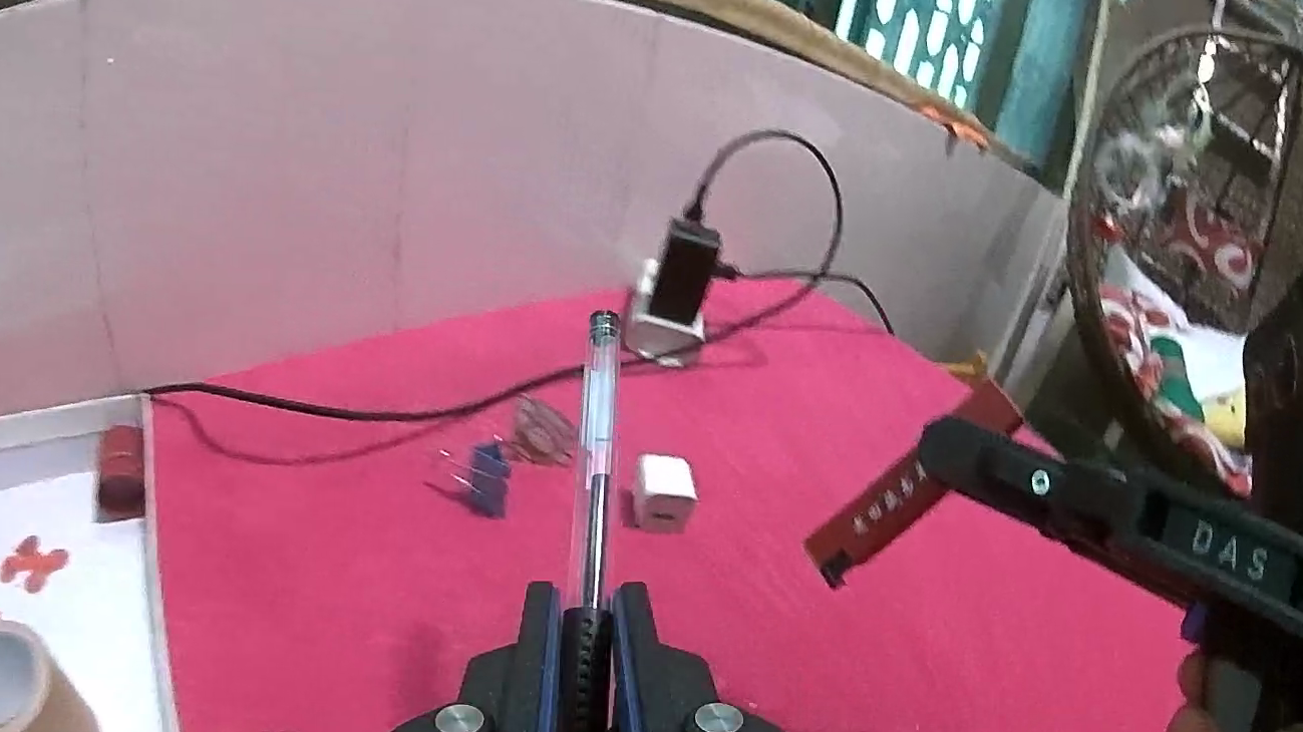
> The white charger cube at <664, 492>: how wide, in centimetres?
3.3
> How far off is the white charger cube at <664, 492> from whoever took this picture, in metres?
0.297
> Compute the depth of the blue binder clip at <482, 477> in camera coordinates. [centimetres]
28.9
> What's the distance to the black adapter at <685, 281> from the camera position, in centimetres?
41.2
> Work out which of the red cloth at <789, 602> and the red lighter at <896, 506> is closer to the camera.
red lighter
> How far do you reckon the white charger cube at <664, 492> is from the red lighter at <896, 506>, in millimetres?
140
